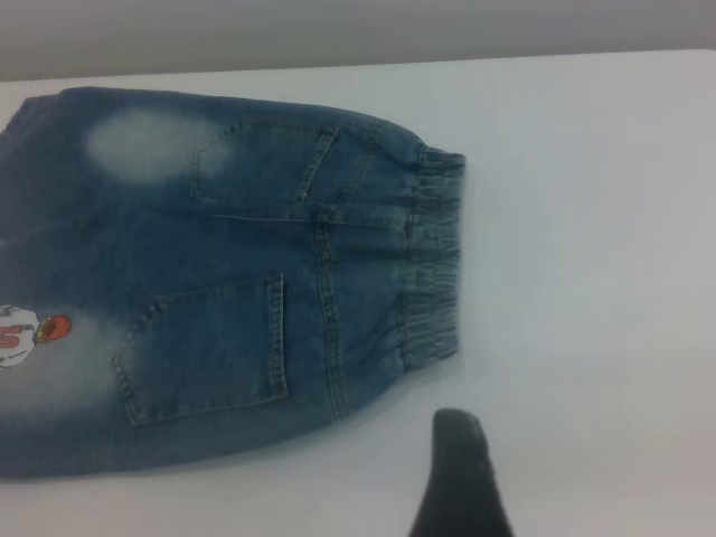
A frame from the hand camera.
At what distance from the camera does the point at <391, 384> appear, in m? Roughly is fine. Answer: 0.47 metres
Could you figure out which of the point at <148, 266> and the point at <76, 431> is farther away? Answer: The point at <148, 266>
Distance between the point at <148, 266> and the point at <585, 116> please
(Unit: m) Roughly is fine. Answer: 0.41 metres
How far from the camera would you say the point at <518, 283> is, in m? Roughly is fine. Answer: 0.52 metres
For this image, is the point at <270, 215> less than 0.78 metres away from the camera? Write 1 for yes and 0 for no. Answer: 1
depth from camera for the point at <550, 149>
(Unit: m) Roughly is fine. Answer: 0.60 metres
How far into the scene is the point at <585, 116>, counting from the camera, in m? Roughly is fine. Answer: 0.62 metres
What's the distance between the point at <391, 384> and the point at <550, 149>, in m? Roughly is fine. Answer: 0.27 metres
